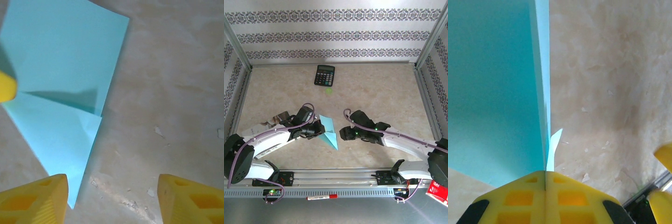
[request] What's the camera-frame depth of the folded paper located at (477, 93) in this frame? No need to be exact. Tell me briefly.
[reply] 0.11m or so.
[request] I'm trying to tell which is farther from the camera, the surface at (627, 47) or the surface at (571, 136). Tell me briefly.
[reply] the surface at (627, 47)
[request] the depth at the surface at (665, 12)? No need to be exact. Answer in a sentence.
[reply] It's about 0.30m away.
